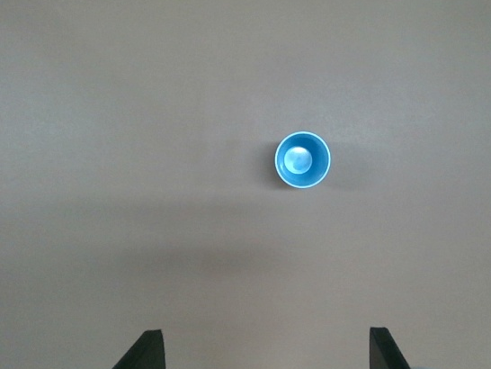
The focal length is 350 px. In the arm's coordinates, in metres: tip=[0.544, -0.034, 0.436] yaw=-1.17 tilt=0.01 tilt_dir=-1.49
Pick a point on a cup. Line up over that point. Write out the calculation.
Cup: pixel (302, 159)
Spot straight below the gripper: (277, 211)
Offset right in the image: about 0.041 m
Offset up in the image: about 0.087 m
Image right, in the arm's axes = (cos(yaw), sin(yaw)) = (cos(-1.17), sin(-1.17)) = (0.390, -0.921)
Image up, in the arm's axes = (-sin(yaw), cos(yaw)) = (0.921, 0.390)
Move = offset right * image right + offset up * image up = 0.041 * (0.390, -0.921) + 0.087 * (0.921, 0.390) = (0.096, -0.004) m
Target = tip + move = (0.544, -0.034) + (0.096, -0.004) = (0.640, -0.038) m
Distance to move = sqrt(0.096^2 + (-0.004)^2) = 0.096 m
Lined up before moving (within 0.02 m)? 0.096 >= 0.02, so no
